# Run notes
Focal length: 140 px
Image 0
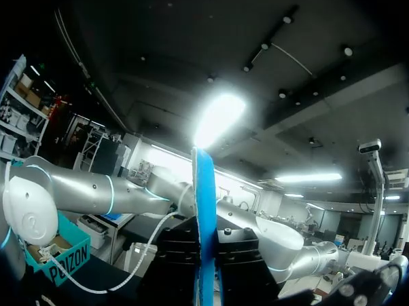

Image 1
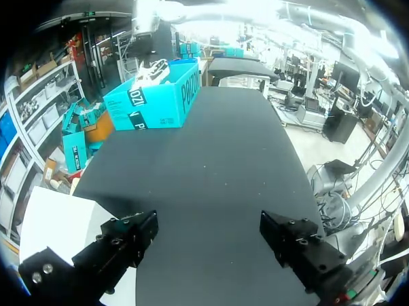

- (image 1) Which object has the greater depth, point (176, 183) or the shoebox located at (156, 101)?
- The shoebox located at (156, 101) is further away.
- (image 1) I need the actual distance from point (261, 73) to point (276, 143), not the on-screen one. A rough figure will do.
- Looks like 4 ft.
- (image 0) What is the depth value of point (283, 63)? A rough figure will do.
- I'd estimate 4 ft.
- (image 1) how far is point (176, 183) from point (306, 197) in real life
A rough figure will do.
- My estimate is 1 ft.
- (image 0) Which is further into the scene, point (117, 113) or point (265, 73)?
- That would be point (117, 113).
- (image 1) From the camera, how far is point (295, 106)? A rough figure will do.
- Looks like 6 ft.
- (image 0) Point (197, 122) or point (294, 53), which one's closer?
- Closer: point (294, 53)
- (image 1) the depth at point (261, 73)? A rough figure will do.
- 4 ft.
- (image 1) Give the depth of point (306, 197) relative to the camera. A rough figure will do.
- About 1 ft from the camera.
